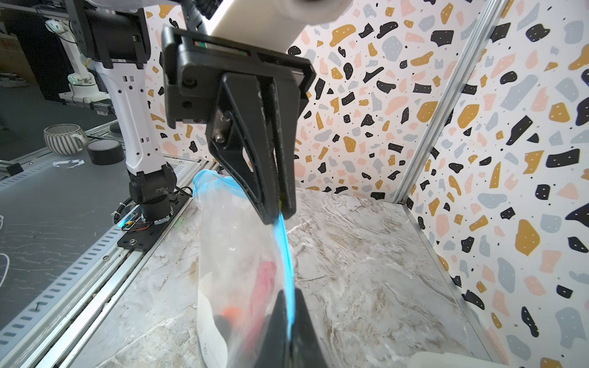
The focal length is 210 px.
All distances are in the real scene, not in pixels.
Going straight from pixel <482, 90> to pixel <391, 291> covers 0.54 m.
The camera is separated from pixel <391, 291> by 0.47 m.
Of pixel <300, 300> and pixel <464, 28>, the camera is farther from pixel <464, 28>.
